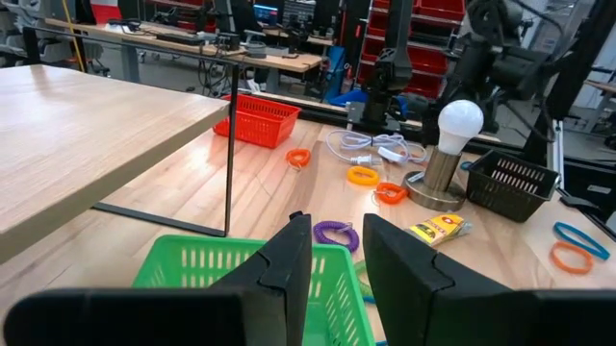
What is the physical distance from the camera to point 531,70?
0.467 m

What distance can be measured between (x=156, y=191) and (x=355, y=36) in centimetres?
381.6

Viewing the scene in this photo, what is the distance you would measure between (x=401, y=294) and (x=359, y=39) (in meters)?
4.103

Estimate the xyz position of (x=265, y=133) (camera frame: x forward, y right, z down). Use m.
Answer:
(0.563, -0.082, -0.078)

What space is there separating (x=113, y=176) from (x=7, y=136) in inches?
2.74

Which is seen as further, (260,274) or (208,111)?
(208,111)

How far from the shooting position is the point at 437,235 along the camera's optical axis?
372 mm

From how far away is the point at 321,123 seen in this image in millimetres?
750

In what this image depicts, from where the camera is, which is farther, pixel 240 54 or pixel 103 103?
pixel 240 54

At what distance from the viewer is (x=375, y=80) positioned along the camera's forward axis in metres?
0.687

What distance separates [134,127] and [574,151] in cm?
407.9

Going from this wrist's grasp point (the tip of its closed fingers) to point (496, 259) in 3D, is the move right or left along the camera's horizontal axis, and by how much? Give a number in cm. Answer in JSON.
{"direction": "right", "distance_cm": 21.7}

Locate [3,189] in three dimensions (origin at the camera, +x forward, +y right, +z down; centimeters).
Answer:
(12.8, -12.7, 0.6)

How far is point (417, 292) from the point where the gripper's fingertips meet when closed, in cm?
4.7

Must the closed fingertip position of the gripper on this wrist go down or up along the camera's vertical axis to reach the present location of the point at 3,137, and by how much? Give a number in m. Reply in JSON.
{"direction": "up", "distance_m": 0.040}

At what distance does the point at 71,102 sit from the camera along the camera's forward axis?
0.741ft

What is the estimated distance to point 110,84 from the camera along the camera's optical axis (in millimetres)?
280

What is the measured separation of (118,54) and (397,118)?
120.02 inches

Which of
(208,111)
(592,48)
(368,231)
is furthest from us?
(592,48)

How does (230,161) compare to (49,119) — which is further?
(230,161)

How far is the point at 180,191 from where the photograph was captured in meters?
0.410

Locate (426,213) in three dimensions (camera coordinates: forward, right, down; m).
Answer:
(0.447, 0.167, 0.054)

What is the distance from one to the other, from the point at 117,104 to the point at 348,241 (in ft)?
0.875

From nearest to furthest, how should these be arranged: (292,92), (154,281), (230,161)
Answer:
(154,281)
(230,161)
(292,92)

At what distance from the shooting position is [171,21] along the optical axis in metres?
2.718

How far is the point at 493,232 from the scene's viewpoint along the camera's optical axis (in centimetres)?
43.0

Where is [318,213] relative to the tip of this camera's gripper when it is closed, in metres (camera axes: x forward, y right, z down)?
(0.300, 0.000, 0.031)
